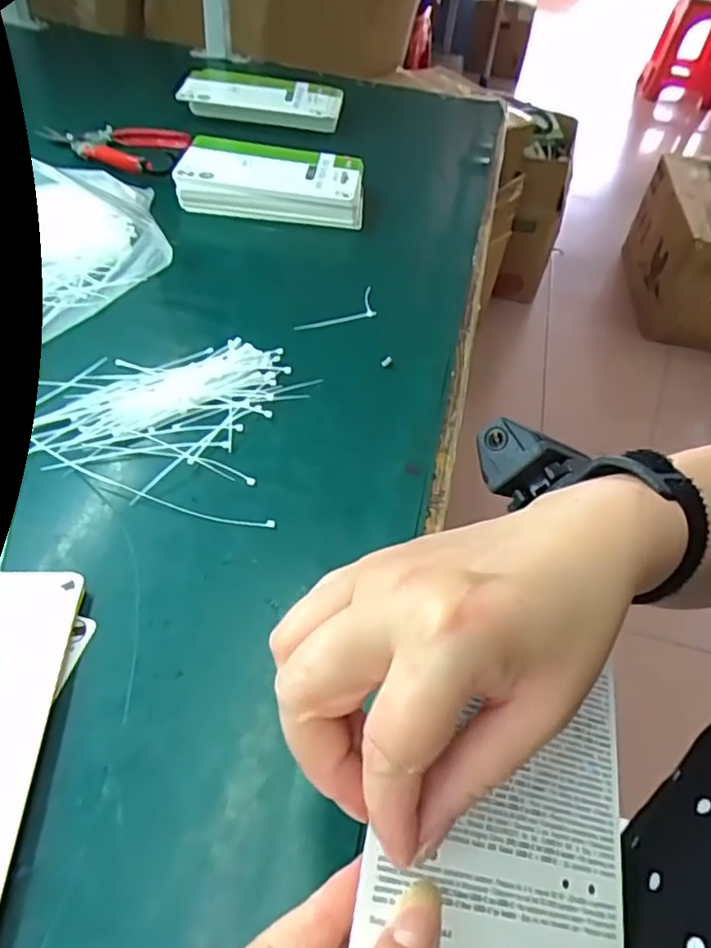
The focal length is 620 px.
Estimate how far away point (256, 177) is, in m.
0.632
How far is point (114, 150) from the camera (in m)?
0.674
